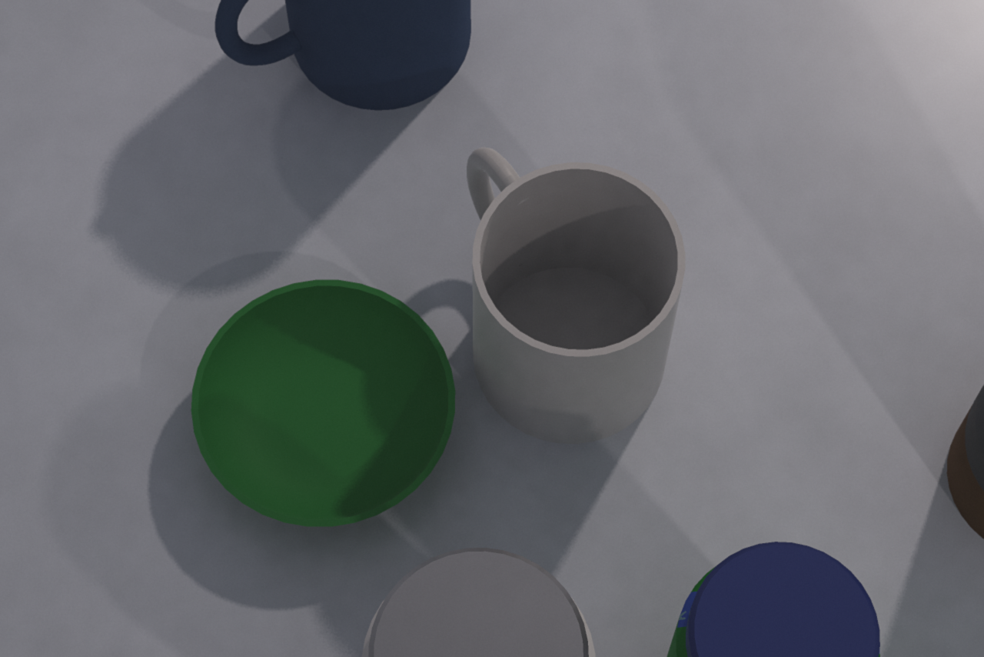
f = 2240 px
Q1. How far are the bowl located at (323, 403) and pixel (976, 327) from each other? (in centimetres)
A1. Just about 29.5 cm.

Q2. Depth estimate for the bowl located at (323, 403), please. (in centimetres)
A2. I'd estimate 98.6 cm.

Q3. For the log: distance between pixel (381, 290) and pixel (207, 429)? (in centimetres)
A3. Around 10.7 cm, point to point.

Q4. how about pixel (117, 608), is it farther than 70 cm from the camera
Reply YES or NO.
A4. YES.

